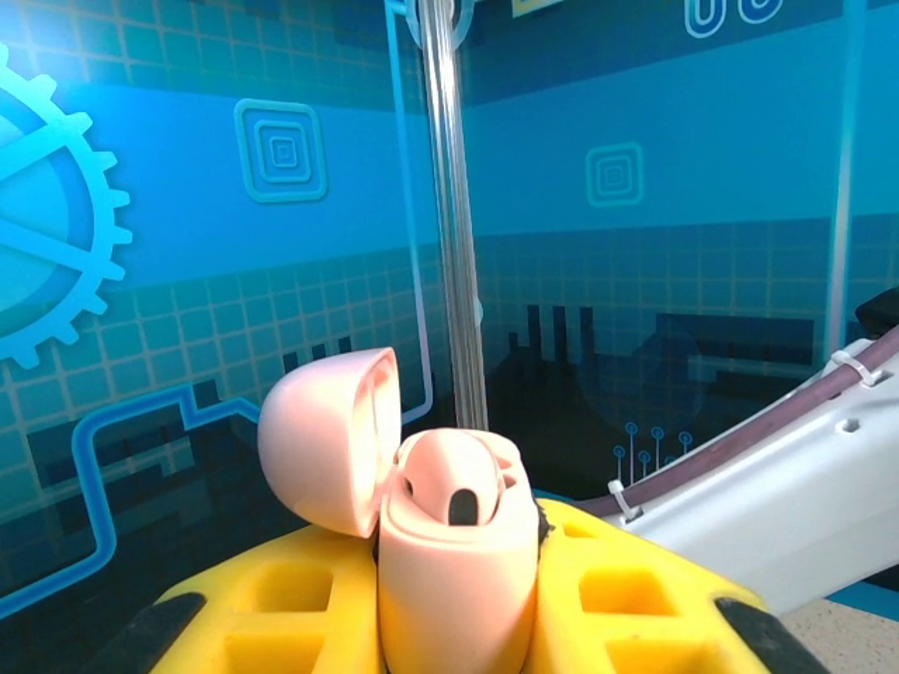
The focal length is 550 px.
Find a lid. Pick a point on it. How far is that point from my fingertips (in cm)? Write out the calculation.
Where the fingertips would meet: at (456, 537), depth ≈ 9.3 cm
Lid: at (332, 417), depth ≈ 6.8 cm
Ahead = object depth - fingertip depth = 6.8 - 9.3 = -2.5 cm
Right of the fingertips ≈ -1.6 cm
Down from the fingertips ≈ -2.4 cm
Straight-line distance = sqrt(ahead^2 + right^2 + down^2) = sqrt((-2.5)^2 + (-1.6)^2 + (-2.4)^2) = 3.8 cm
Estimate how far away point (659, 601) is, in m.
0.07
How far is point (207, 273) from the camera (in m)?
0.59
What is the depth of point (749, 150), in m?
0.60
